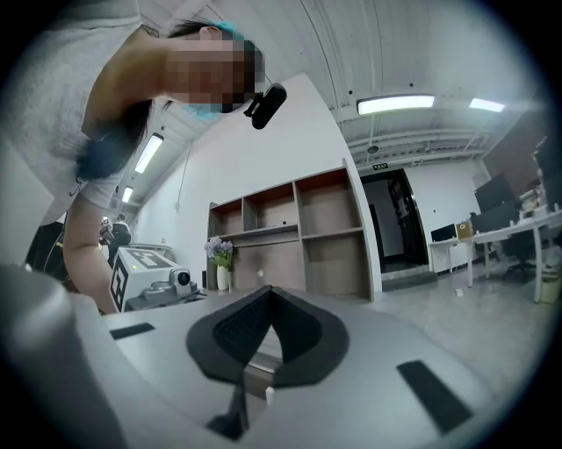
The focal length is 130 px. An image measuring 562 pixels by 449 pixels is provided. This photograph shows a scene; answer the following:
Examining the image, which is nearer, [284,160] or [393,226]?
[284,160]

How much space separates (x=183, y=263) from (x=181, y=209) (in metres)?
0.687

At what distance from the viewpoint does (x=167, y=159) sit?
2.074 meters

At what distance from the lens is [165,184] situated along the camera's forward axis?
2.066 metres

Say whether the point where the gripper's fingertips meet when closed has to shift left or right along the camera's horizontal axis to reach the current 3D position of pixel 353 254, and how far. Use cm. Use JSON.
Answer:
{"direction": "right", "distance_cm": 32.4}

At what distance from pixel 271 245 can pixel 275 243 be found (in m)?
0.026

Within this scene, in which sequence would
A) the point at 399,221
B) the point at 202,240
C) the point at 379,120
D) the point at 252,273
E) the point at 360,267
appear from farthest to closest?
the point at 399,221 → the point at 379,120 → the point at 202,240 → the point at 252,273 → the point at 360,267

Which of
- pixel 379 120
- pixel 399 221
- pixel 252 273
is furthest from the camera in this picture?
pixel 399 221

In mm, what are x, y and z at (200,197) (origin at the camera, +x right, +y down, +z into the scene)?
(-798, -293, 1245)

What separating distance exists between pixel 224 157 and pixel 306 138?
2.731ft

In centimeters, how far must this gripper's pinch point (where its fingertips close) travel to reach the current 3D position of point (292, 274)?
55.4

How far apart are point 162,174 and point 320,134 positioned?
11.287ft

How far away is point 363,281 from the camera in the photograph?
18.47 inches

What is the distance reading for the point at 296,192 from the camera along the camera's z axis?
626 millimetres

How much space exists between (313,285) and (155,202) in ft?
10.787

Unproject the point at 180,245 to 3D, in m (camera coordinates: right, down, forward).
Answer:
(-1.104, 0.217, 1.302)

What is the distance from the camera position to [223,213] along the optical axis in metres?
0.960

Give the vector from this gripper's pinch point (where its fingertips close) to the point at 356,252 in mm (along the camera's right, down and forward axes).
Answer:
(337, 56, 395)

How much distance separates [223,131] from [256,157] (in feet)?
2.931

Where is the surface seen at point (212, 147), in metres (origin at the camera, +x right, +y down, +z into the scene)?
(-0.801, -0.956, 1.383)

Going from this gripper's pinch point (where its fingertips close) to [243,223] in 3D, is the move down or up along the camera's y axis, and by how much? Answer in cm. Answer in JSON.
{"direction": "up", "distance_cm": 6.9}

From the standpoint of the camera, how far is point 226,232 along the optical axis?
3.031ft

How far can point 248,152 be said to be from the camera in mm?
1020

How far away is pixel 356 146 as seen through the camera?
6.325 feet

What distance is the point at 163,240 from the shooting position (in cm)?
156.7

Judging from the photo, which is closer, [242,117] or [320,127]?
[320,127]
